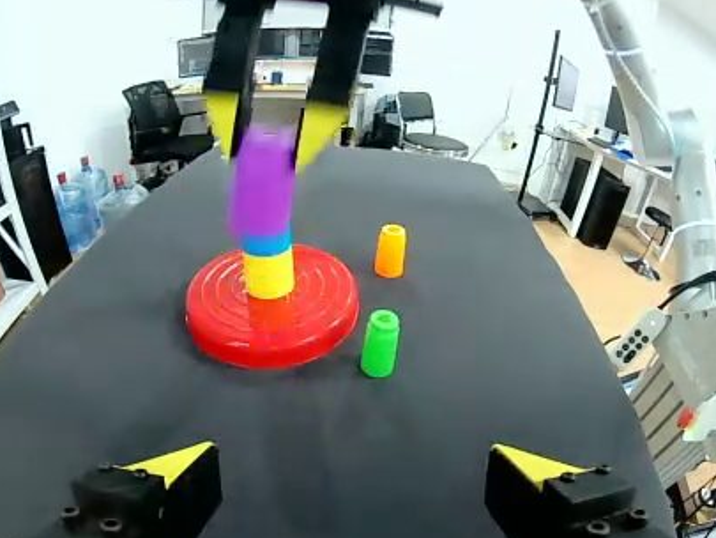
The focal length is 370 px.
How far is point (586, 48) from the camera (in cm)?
224.6
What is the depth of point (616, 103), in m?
2.059
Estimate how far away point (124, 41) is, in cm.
179.5
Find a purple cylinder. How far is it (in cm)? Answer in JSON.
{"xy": [260, 177], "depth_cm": 18.2}
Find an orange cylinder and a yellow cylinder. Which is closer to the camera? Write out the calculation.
Orange cylinder: pixel (391, 239), depth ≈ 39.8 cm
Yellow cylinder: pixel (269, 275), depth ≈ 32.3 cm
Depths: 32.3 < 39.8
Closer: yellow cylinder
